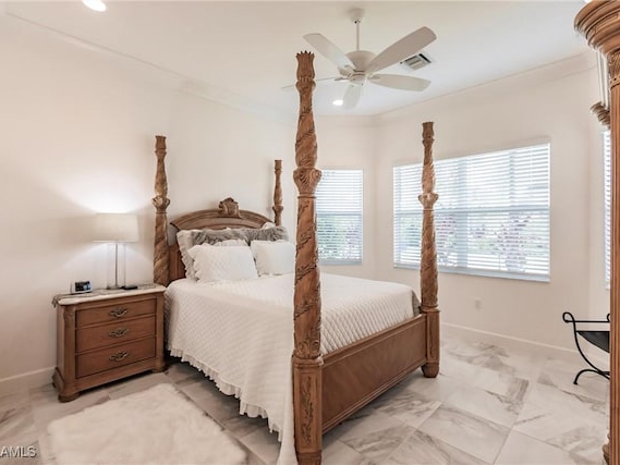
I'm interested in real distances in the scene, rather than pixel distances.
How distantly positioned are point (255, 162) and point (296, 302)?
117 inches

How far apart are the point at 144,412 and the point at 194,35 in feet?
9.76

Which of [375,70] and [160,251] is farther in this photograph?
[160,251]

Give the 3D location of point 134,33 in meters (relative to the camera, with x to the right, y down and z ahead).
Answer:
(-1.46, -1.66, 2.72)

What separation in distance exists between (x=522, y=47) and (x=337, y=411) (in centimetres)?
341

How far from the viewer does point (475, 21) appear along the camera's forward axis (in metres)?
2.55

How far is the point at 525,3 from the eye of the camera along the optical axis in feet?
7.71

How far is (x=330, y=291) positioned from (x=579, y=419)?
1906 mm

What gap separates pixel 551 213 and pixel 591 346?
1326 mm

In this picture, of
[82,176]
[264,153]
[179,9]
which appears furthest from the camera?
[264,153]

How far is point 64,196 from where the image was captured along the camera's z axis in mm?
2836

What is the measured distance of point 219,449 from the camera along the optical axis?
1938 mm

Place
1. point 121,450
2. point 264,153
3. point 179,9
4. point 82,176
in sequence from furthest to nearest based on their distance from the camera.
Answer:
1. point 264,153
2. point 82,176
3. point 179,9
4. point 121,450

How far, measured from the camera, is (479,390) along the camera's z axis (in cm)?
267

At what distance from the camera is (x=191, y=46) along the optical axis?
2905 millimetres

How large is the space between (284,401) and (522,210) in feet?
10.5

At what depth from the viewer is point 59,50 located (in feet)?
9.25

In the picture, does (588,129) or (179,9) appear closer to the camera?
(179,9)

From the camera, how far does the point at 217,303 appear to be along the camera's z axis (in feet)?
8.29

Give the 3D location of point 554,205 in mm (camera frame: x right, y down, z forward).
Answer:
(2482, -276, 3319)

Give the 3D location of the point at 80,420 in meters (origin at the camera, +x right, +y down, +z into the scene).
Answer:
(-1.55, 1.27, 2.19)

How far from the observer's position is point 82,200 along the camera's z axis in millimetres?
2936
